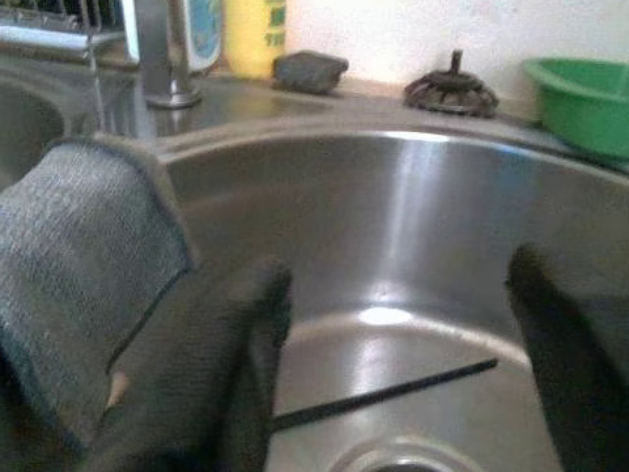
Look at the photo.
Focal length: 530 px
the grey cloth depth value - 0.227 m
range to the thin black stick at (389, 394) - 0.376 m
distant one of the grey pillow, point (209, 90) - no grey pillow in this image
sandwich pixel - no sandwich visible
